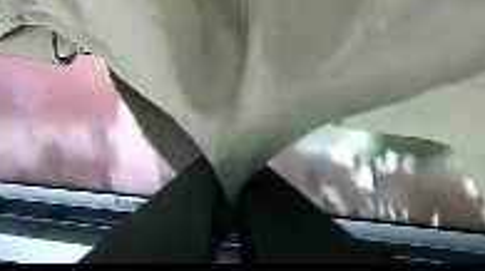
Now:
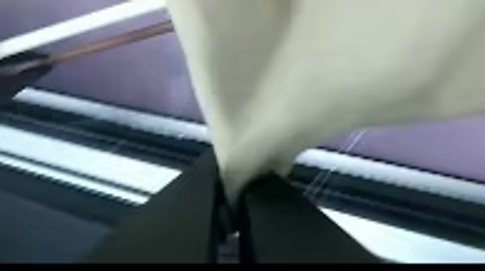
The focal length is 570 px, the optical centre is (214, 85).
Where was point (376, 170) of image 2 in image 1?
hidden
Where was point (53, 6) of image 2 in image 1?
out of view
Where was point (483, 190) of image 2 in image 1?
[380, 227]
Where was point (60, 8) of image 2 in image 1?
out of view
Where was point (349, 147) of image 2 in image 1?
hidden
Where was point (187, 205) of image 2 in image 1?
on the gripper
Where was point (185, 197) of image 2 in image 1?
on the gripper
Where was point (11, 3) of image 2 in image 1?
out of view
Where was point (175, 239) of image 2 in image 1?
on the gripper
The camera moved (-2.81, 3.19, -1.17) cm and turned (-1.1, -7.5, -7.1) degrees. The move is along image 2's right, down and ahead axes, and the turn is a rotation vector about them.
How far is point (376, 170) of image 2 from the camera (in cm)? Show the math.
Match in image 1: hidden, so can't triangulate
Estimated depth ~ 37.9 cm
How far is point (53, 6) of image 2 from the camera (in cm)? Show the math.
Match in image 1: out of view, so can't triangulate
Estimated depth ~ 46.9 cm
